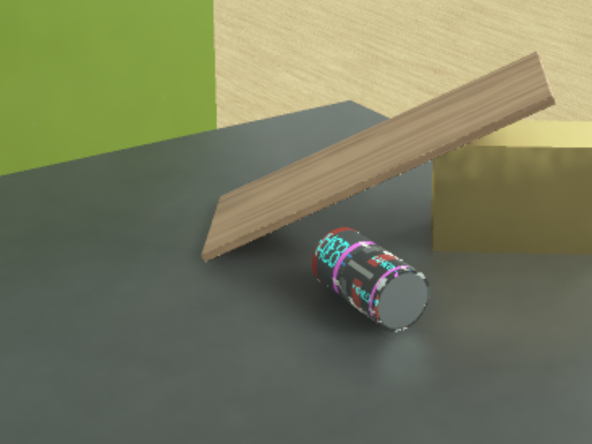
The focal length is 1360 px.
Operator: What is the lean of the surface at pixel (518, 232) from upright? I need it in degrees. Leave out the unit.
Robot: 0
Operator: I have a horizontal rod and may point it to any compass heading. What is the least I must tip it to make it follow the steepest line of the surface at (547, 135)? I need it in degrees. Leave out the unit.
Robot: 0
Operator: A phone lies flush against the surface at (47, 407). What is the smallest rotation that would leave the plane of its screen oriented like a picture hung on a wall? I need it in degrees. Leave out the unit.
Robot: 90
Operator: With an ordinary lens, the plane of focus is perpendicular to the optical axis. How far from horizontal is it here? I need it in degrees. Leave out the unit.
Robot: 66
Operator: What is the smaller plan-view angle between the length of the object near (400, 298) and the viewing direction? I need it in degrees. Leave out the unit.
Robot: 30
